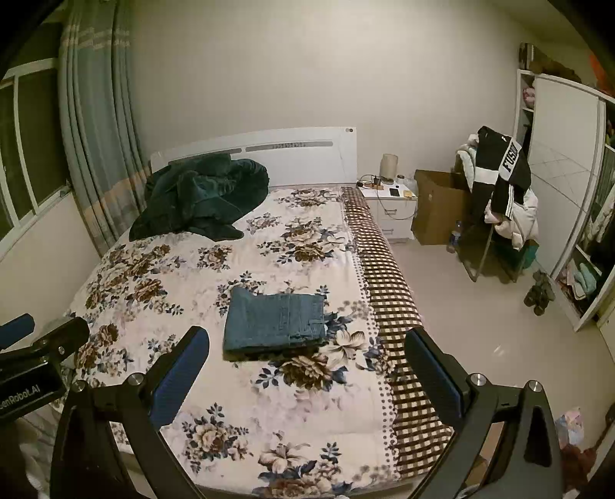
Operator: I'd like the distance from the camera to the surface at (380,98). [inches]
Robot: Looks like 52.8 inches.
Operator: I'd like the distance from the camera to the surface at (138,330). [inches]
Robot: Looks like 26.1 inches.
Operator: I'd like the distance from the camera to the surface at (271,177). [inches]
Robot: Looks like 66.8 inches.
